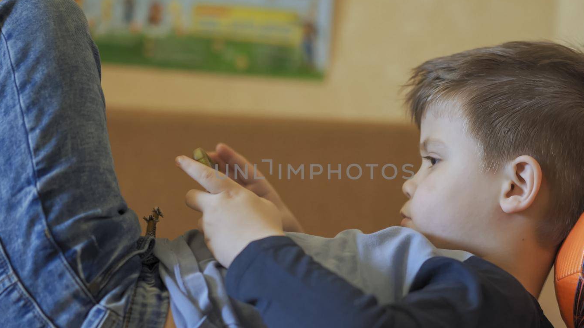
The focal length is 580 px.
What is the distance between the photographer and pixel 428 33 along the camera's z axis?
2.13 metres

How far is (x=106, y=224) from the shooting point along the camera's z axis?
0.67 meters

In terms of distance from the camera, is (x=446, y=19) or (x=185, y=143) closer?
(x=185, y=143)

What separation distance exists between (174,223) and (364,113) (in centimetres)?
93

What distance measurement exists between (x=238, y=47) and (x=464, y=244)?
4.59 ft

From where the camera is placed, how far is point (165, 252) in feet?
2.43

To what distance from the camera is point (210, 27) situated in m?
1.99

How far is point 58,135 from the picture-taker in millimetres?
670

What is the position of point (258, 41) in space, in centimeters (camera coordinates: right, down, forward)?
(-12, -43, 202)

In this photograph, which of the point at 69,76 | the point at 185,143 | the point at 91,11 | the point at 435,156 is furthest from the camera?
the point at 91,11

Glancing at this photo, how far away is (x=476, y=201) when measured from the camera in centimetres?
77

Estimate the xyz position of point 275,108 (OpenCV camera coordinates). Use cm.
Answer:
(-6, -19, 202)

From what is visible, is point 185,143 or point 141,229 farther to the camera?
point 185,143

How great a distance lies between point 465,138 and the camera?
2.62 feet

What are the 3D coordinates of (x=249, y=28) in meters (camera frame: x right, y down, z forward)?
(-0.15, -0.47, 2.01)

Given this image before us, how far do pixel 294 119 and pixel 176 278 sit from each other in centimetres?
90

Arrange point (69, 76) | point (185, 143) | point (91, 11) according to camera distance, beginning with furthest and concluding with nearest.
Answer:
point (91, 11)
point (185, 143)
point (69, 76)

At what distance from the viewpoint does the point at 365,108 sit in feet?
6.84

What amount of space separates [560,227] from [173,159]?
0.96 m

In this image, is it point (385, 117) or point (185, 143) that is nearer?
point (185, 143)

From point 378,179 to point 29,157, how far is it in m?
1.02

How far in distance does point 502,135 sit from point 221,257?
412mm

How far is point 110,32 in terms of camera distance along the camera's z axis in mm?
1925
